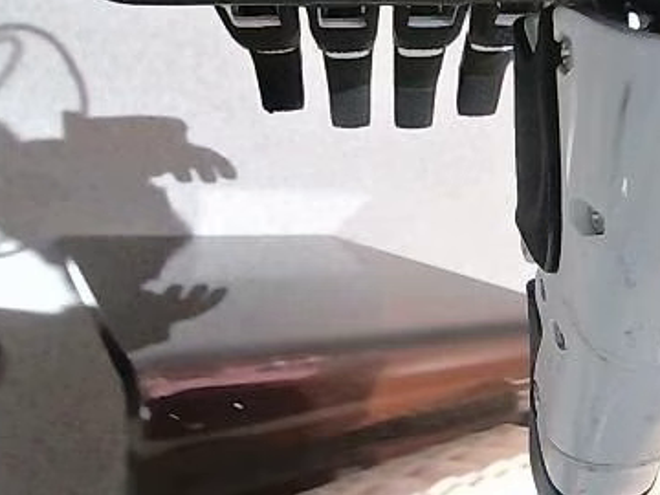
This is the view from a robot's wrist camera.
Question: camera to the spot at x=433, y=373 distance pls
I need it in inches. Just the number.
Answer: 11.0

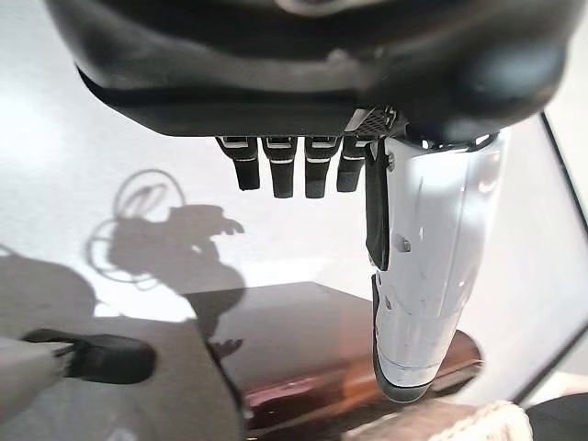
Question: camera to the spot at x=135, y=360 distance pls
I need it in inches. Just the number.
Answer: 18.0

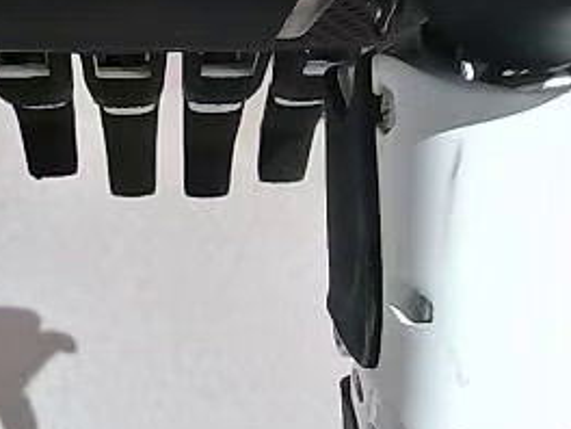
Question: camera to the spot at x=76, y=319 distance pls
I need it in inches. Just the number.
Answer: 24.5

